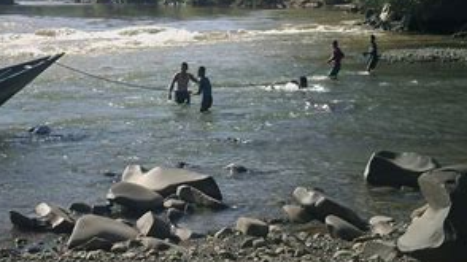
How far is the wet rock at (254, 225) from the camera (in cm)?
907.0
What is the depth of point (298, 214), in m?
9.766
